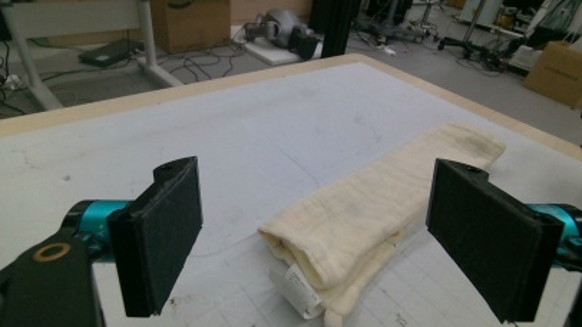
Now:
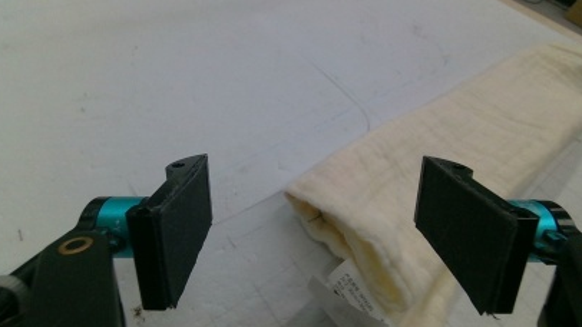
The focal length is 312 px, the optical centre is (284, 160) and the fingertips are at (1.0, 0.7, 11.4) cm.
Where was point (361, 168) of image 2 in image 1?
[305, 213]
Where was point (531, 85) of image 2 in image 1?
[432, 152]
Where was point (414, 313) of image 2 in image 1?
[338, 295]
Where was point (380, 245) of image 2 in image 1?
[309, 251]
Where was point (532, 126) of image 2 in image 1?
[423, 180]
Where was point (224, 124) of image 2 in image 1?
[221, 193]
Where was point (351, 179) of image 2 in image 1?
[298, 220]
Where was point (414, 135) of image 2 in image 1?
[343, 191]
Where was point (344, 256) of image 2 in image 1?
[293, 263]
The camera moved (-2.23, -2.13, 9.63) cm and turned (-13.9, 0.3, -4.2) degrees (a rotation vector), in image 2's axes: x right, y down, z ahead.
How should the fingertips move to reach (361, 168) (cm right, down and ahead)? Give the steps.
In image 1: (305, 213)
Lens distortion: small
With the camera's turn undone = (305, 213) rotated by (13.9, -0.3, 4.2) degrees = (302, 138)
Parallax in x = 302 − 361 = -59 px
Pixels from centre = 302 − 284 = 18 px
Depth = (focal length × move right − pixels from centre × move ahead) / parallax = (312 × (-2.23) − 18 × 9.63) / (-59) = (-695.76 − 173.34) / (-59) = -869.1 / (-59) = 14.7 cm
Right of the camera = (x − centre x) × depth / focal length = (361 − 284) × 14.7 / 312 = 3.6 cm
Down from the camera = (y − centre y) × depth / focal length = (168 − 160) × 14.7 / 312 = 0.4 cm
Offset = (right, down, depth) − fingertips = (3.6, 0.4, 14.7) − (1.0, 0.7, 11.4) = (2.6, -0.3, 3.3) cm
Between the fingers? no
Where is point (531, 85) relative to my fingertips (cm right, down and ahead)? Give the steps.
In image 1: (432, 152)
Lens distortion: small
With the camera's turn undone = (432, 152) rotated by (13.9, -0.3, 4.2) degrees = (438, 86)
Parallax in x = 438 − 531 = -93 px
Pixels from centre = 438 − 284 = 154 px
Depth = (focal length × move right − pixels from centre × move ahead) / parallax = (312 × (-2.23) − 154 × 9.63) / (-93) = (-695.76 − 1483.02) / (-93) = -2178.78 / (-93) = 23.4 cm
Right of the camera ≈ 18.7 cm
Down from the camera ≈ -5.7 cm
Offset = (right, down, depth) − fingertips = (18.7, -5.7, 23.4) − (1.0, 0.7, 11.4) = (17.7, -6.4, 12.0) cm
Between the fingers? no
